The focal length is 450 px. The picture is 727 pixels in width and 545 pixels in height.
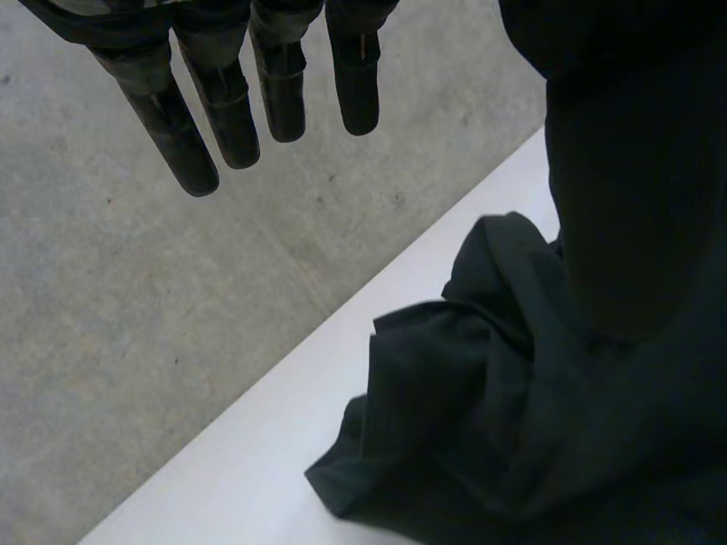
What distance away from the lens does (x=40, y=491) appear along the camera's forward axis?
1.803 ft

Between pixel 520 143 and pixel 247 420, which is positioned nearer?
pixel 247 420

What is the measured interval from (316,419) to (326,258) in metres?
0.273

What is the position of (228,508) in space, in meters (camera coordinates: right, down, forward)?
(-0.141, 0.241, 0.459)

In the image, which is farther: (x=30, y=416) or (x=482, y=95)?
(x=482, y=95)

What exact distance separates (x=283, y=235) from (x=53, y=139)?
30.8 cm

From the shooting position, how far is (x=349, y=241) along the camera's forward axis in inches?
28.06

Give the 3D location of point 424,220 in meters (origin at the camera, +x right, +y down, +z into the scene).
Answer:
(0.103, -0.096, 0.769)

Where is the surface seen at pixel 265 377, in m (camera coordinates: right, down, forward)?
(-0.145, 0.148, 0.651)

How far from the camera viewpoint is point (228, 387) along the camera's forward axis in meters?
0.641

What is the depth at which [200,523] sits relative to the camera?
18.27 inches

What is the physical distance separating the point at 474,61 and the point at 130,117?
1.904ft

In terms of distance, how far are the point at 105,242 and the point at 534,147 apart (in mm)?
718

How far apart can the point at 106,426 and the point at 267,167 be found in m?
0.413

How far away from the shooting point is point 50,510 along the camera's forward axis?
0.555m

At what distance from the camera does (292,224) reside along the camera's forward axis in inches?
26.47

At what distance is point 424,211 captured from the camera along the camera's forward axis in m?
0.769

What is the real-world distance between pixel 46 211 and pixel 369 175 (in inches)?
17.54

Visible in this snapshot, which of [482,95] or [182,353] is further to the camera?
[482,95]

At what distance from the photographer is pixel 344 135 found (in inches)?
27.61

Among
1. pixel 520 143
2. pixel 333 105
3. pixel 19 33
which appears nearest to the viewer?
pixel 19 33

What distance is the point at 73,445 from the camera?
562mm

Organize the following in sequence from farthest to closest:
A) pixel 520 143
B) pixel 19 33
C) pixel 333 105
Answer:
1. pixel 520 143
2. pixel 333 105
3. pixel 19 33
